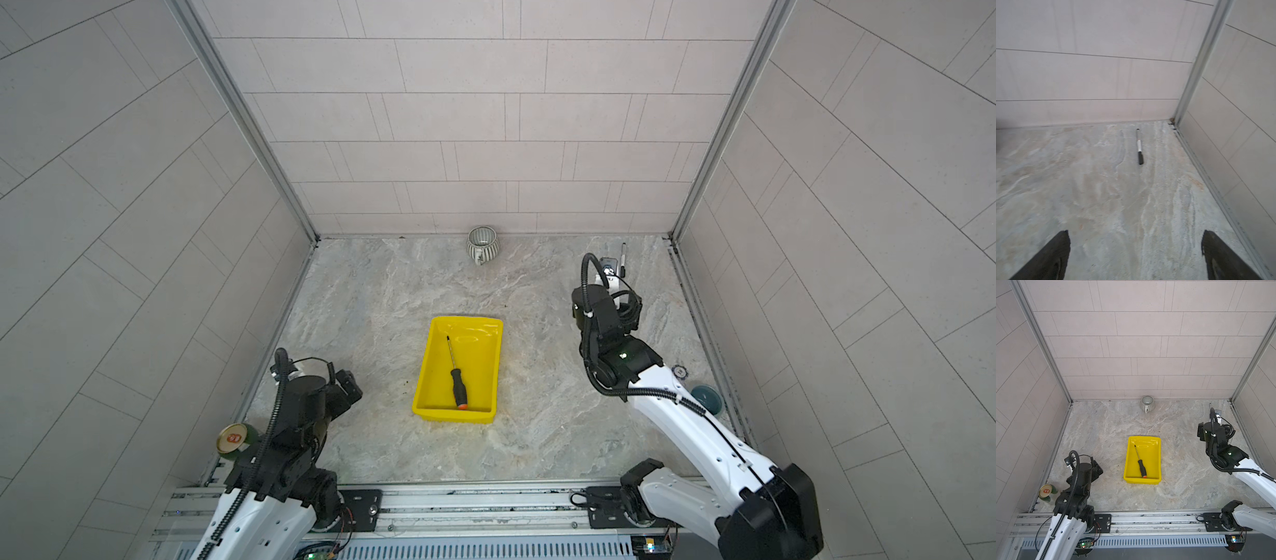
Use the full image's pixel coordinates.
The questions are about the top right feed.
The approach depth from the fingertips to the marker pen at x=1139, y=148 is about 14.5 in.
